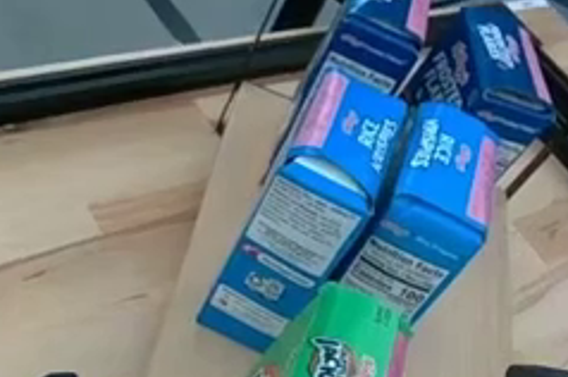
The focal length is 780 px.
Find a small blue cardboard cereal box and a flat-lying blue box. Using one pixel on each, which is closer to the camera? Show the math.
Small blue cardboard cereal box: at (320, 192), depth ≈ 29.9 cm
Flat-lying blue box: at (480, 72), depth ≈ 38.4 cm
Depths: 29.9 < 38.4
Answer: small blue cardboard cereal box
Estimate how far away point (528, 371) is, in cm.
9.9
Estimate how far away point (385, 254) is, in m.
0.326
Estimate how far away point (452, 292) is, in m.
0.467
